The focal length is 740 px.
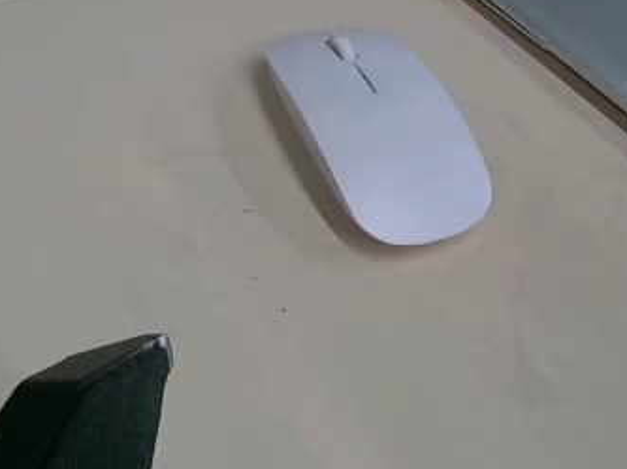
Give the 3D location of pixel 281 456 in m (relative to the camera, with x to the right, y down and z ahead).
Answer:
(-0.008, 0.054, 0.179)

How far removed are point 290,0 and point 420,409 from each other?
190 mm

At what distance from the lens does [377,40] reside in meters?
0.292

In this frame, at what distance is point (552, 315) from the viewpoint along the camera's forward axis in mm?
214

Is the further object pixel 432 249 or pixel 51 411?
pixel 432 249

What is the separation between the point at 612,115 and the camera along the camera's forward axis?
0.283 meters

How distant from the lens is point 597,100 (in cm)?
28.9

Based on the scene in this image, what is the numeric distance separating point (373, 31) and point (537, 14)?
0.075 metres

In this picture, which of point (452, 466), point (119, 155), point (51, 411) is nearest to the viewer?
point (51, 411)

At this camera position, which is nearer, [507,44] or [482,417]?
[482,417]

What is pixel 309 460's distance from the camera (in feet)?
0.587

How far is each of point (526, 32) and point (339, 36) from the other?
0.082 meters

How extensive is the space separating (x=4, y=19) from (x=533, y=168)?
0.206m

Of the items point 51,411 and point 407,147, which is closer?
point 51,411

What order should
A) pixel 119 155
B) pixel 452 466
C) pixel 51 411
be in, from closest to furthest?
pixel 51 411, pixel 452 466, pixel 119 155

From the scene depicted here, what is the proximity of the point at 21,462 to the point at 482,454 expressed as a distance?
14.1 centimetres

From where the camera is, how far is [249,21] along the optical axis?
11.82 inches

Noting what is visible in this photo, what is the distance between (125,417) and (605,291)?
175mm

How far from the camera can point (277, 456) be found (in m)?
0.179

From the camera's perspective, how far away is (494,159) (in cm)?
25.9

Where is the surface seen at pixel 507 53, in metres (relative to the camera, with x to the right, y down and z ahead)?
(0.079, -0.073, 0.302)

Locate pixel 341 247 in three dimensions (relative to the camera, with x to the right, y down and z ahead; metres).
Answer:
(0.009, 0.004, 0.229)

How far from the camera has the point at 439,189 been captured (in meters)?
0.239
